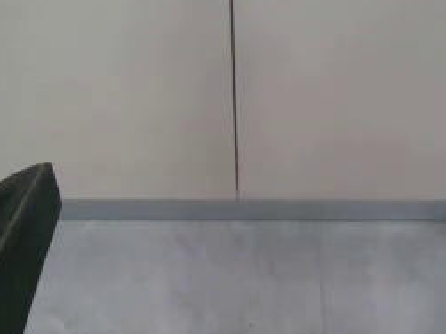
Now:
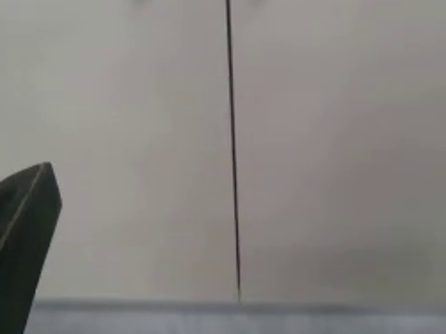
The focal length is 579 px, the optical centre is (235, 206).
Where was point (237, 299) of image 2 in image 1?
[236, 197]
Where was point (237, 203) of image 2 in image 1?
[234, 93]
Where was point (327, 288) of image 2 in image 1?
[313, 182]
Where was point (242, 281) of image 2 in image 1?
[239, 175]
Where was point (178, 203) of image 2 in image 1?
[185, 93]
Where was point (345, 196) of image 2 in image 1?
[324, 84]
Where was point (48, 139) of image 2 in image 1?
[79, 31]
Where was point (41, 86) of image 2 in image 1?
out of view
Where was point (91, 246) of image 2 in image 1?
[111, 139]
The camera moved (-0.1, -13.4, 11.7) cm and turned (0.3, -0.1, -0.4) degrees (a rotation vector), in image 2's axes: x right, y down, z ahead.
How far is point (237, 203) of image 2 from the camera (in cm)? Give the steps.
Same point in image 1: (234, 93)
Lens distortion: small
Corrected for the turn = (234, 93) rotated by (-0.3, 0.1, 0.4) degrees = (236, 96)
Shift in y = 96 - 203 = -107 px
Pixels from centre = 96 - 206 = -110 px
Depth = (focal length * move down - pixels from centre * move ahead) / shift = (579 * (-13.4) - (-110) * 11.7) / (-107) = (-7758.6 - (-1287)) / (-107) = -6471.6 / (-107) = 60.5 cm
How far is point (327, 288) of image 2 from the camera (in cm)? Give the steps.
Same point in image 1: (313, 182)
Lens distortion: small
Corrected for the turn = (313, 182) rotated by (-0.3, 0.1, 0.4) degrees = (314, 186)
Shift in y = 186 - 288 = -102 px
Pixels from centre = 186 - 206 = -20 px
Depth = (focal length * move down - pixels from centre * move ahead) / shift = (579 * (-13.4) - (-20) * 11.7) / (-102) = (-7758.6 - (-234)) / (-102) = -7524.6 / (-102) = 73.8 cm
